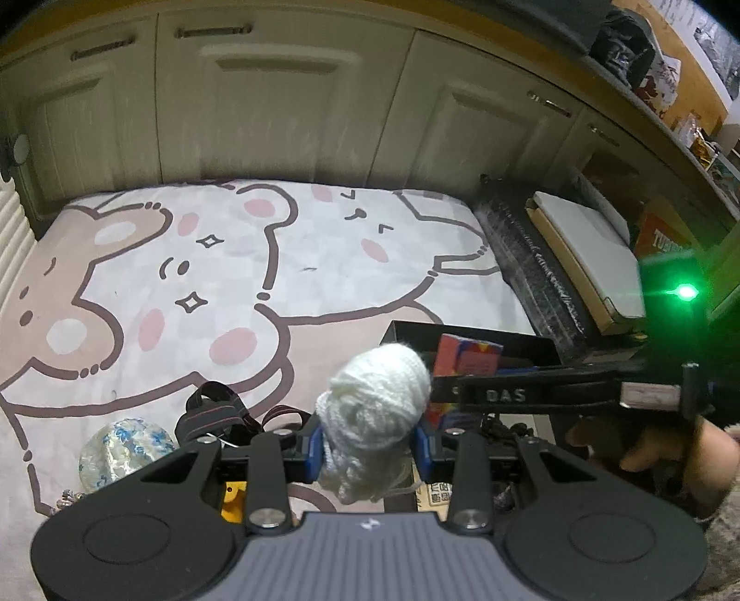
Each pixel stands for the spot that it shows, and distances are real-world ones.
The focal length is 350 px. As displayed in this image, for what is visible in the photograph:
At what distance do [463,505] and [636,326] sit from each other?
45.9cm

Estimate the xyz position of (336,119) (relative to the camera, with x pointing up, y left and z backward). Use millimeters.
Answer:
(325, 48, -438)

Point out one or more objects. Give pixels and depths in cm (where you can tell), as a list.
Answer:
- patterned box (466, 356)
- black box (531, 348): 36.3 cm
- flat white-topped box (587, 249): 40.2 cm
- foil-wrapped ball (122, 449): 21.1 cm
- rug (232, 278): 37.0 cm

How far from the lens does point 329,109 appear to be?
0.422 meters

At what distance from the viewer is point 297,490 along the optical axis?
265 mm

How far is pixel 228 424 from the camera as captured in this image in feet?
0.773

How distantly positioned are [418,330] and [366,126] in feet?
1.149

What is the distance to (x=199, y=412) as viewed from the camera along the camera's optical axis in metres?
0.237

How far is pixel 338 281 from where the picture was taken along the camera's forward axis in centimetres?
40.5

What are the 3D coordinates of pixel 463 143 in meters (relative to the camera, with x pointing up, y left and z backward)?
(0.330, -0.161, -0.503)

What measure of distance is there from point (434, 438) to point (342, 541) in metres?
0.061

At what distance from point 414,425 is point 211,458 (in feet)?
0.235

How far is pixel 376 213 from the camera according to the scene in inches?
19.72

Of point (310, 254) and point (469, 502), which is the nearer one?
point (469, 502)

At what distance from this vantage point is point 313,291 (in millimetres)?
387

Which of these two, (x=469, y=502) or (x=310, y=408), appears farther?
(x=310, y=408)

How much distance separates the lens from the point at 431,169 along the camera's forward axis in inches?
21.41

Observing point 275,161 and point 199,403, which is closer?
point 199,403
